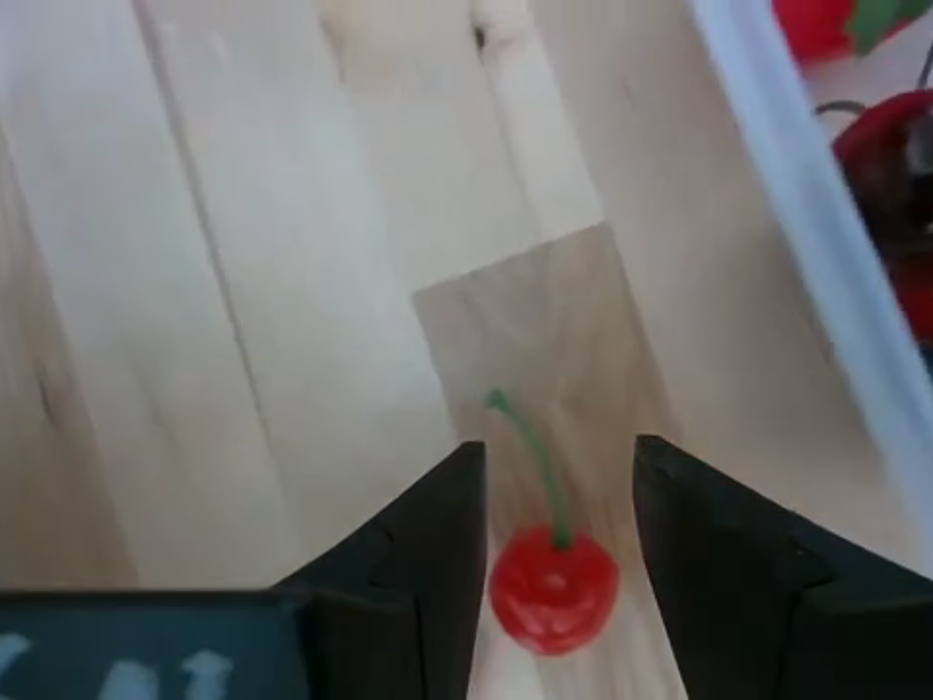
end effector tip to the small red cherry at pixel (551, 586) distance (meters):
0.025
